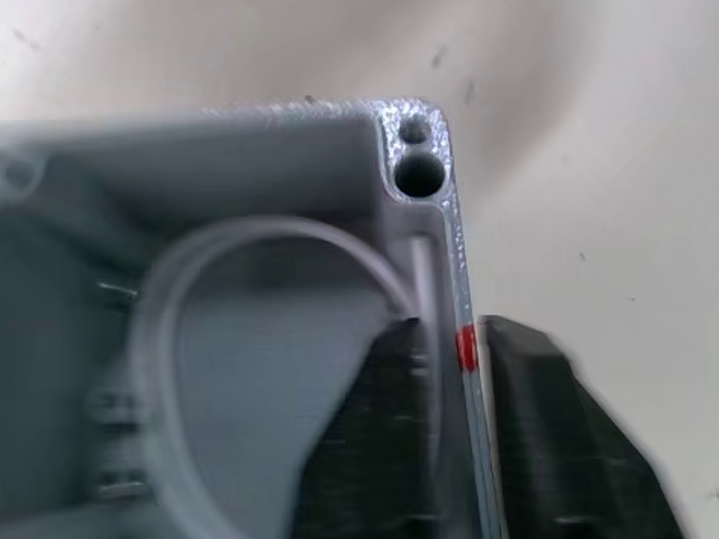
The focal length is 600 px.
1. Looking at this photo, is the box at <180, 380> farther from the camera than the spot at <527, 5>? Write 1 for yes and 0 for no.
0
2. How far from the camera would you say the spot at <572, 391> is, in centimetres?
around 8 centimetres
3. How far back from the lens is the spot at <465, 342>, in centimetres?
around 9 centimetres
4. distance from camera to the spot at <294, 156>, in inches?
around 4 inches
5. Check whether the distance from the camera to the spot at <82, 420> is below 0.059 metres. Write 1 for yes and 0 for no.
0
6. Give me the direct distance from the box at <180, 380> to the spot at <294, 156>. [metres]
around 0.05 metres
